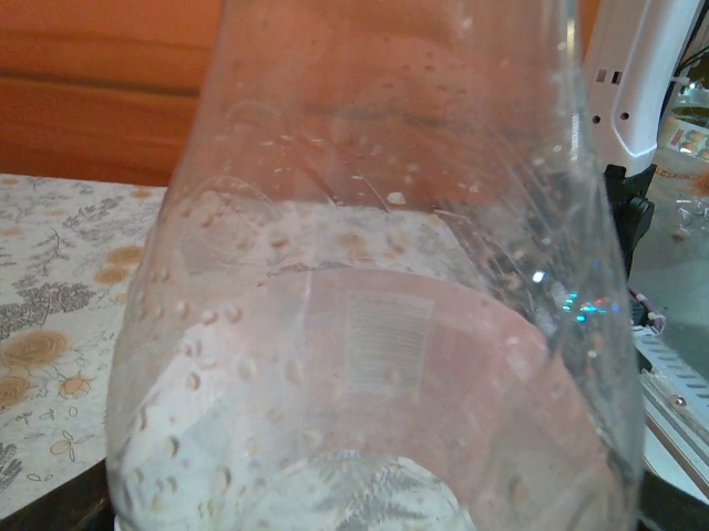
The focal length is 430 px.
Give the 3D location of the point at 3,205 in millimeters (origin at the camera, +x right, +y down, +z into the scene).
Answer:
(-403, -68, 491)

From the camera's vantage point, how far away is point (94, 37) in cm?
55.9

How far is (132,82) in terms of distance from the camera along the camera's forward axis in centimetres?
58.5

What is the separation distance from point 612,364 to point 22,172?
78.3 centimetres

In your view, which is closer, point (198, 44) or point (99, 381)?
point (99, 381)

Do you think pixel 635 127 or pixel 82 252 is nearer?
pixel 635 127

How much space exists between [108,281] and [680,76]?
1.584 ft

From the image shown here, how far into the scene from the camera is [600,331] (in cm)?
37.2

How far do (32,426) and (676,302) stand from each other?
1.944 ft

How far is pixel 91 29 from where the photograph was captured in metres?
0.56

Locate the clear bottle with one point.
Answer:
(377, 333)

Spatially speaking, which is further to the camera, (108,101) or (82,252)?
(108,101)

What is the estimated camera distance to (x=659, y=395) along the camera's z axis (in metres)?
0.33

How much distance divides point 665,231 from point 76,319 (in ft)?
2.61

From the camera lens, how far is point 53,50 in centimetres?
56.3

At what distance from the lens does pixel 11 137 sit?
0.61 metres

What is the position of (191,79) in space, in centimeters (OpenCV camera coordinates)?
(-22.4, -25.4, 58.7)

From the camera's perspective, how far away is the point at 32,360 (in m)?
0.29
